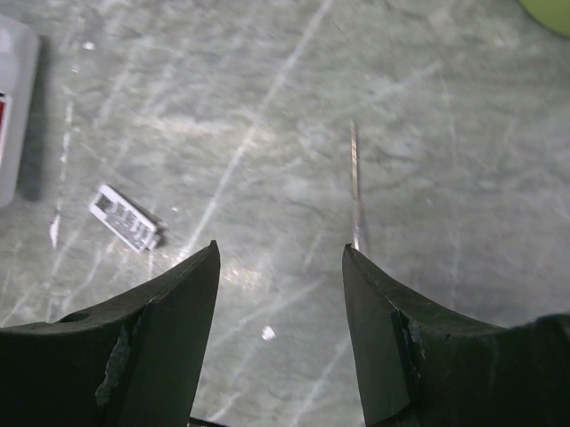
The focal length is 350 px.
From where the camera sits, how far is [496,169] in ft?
0.71

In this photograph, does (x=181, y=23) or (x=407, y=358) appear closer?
(x=407, y=358)

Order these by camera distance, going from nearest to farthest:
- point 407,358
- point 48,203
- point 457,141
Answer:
point 407,358, point 457,141, point 48,203

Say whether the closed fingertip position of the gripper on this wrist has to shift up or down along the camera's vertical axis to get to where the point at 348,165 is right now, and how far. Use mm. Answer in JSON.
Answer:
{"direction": "up", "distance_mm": 48}

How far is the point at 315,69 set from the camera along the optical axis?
0.23 metres

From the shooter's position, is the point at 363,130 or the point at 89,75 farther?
the point at 89,75

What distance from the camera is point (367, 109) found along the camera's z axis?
22.6cm

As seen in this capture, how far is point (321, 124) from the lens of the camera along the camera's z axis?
23.1cm

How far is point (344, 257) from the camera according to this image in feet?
0.50

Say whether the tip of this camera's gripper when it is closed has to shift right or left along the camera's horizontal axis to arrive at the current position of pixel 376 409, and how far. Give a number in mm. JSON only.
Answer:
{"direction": "right", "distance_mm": 27}

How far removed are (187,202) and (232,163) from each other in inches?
1.68

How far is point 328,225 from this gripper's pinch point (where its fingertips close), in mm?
88

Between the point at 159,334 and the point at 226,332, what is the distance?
0.17 meters

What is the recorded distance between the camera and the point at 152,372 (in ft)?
0.27

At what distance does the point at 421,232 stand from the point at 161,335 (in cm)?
17.9

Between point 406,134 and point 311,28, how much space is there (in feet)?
0.31

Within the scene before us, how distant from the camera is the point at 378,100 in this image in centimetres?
22.5

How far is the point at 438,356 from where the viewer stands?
0.170 ft

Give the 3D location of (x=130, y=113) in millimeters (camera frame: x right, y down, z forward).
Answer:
(-116, -71, 250)

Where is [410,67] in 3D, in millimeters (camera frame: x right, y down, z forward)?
(76, -92, 222)

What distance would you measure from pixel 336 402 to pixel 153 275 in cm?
15.4

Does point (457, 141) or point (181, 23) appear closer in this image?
point (457, 141)

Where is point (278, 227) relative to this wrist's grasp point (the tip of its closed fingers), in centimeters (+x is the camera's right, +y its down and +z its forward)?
(-0.4, -0.8, 8.7)

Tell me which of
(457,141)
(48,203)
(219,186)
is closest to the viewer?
(457,141)

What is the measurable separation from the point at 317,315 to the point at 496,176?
144 mm

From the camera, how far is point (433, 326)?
0.07m

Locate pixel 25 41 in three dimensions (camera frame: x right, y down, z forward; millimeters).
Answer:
(-201, -129, 261)
